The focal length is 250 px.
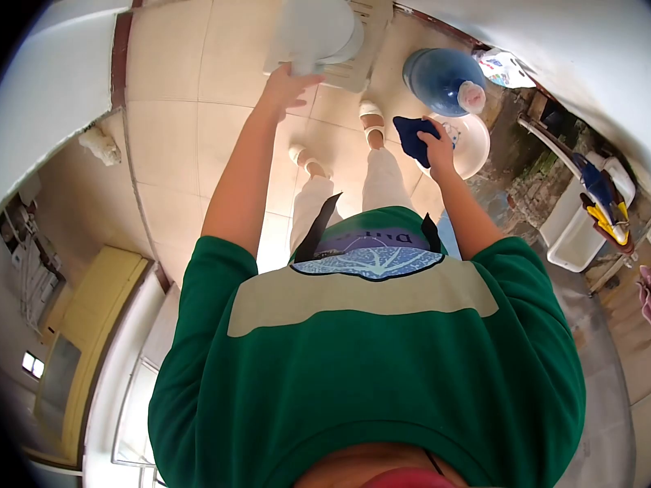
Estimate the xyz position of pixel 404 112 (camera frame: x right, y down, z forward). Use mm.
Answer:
(320, -553, 908)

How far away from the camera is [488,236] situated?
34.2 centimetres

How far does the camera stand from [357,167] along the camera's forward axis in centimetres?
109.7

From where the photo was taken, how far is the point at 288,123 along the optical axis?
3.665ft

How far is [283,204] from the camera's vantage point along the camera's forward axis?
1324mm

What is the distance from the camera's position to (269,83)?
31.3 centimetres

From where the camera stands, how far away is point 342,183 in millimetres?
1158

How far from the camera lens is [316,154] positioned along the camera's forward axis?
1.152 m

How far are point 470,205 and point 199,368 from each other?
0.429 metres

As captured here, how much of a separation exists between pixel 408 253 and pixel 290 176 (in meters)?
1.129

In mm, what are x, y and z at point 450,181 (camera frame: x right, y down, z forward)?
(216, -109, 386)

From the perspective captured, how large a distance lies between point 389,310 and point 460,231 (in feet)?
0.856

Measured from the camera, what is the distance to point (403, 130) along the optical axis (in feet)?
1.603

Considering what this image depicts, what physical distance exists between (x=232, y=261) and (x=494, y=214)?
1.450 m

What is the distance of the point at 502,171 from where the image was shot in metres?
1.000

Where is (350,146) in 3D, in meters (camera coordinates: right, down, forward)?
(0.106, -0.441, 1.065)

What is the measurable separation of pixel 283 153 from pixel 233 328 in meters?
1.153
